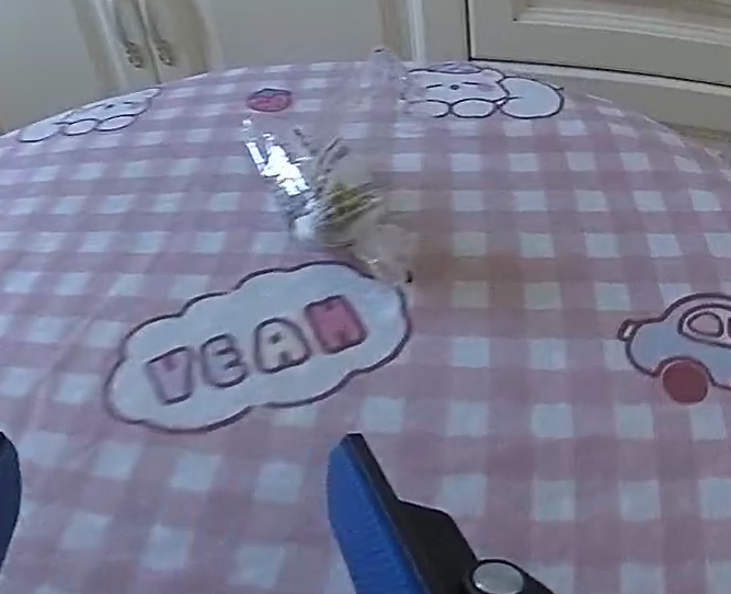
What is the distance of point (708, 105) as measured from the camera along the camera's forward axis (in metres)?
0.69

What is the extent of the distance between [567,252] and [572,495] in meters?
0.09

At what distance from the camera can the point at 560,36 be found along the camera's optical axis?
0.68 m

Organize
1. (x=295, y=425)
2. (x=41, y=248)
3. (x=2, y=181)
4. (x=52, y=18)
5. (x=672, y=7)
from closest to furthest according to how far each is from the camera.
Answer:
(x=295, y=425)
(x=41, y=248)
(x=2, y=181)
(x=672, y=7)
(x=52, y=18)

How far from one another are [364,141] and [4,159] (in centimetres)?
18.6

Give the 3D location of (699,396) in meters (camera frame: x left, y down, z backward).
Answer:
(-0.103, 0.029, -0.185)

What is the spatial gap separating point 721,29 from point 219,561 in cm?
72.5

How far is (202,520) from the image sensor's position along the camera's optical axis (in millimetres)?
167

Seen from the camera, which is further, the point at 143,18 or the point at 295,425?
the point at 143,18

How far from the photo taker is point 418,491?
17.2cm

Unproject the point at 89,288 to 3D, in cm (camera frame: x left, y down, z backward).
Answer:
(10.1, -0.3, -23.5)

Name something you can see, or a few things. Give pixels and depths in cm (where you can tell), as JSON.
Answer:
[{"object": "clear wrapper", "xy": [332, 212]}, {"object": "cloth", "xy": [555, 497], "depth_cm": 16.7}]

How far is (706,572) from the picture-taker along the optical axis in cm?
14.7

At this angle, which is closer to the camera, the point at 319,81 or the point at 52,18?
the point at 319,81

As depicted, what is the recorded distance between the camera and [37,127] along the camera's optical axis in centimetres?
33.6

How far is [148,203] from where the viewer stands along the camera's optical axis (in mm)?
271

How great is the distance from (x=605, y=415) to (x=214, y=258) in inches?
5.76

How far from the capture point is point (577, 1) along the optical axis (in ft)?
2.14
